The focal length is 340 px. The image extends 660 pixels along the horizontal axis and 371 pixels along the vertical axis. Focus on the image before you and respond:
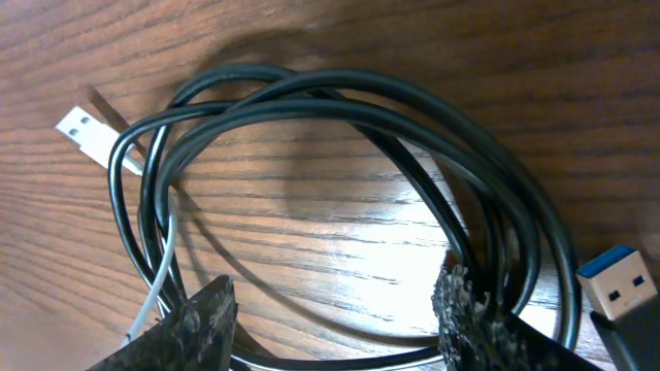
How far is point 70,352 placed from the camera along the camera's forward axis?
0.275 metres

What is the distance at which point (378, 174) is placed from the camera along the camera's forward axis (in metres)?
0.094

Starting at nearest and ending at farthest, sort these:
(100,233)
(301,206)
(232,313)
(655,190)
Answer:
(655,190) < (232,313) < (301,206) < (100,233)

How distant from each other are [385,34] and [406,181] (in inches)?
1.49

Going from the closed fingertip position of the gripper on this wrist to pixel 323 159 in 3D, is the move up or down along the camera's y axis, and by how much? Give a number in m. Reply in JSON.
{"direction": "up", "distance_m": 0.042}

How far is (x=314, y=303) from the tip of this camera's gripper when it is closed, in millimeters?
33

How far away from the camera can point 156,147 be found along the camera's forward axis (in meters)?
0.117

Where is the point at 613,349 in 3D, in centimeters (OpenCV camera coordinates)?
(6.9, 4.0, 8.0)

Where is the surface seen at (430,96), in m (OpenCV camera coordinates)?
(0.023, -0.020, 0.075)

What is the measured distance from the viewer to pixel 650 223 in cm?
7.1

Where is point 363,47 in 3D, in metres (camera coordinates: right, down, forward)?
(0.009, -0.034, 0.083)

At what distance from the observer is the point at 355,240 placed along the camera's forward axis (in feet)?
0.349

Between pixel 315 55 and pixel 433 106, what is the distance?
1.36 inches

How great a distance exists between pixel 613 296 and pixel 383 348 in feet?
0.234

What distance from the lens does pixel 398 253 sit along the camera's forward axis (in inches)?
3.99

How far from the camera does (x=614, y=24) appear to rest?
6.2 cm

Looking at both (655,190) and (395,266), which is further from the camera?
(395,266)

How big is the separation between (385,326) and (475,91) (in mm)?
82

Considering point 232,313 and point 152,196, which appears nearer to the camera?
point 232,313

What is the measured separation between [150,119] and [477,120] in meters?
0.099

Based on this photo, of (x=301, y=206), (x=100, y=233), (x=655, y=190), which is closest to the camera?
(x=655, y=190)

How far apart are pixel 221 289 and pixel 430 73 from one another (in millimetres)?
73

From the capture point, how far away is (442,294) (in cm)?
8.7

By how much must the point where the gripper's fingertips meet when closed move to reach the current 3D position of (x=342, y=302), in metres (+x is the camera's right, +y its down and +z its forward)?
(0.006, 0.007, 0.024)

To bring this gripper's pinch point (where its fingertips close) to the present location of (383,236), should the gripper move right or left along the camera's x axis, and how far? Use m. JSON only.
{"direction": "right", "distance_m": 0.017}

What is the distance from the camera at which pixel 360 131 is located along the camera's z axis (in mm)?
87
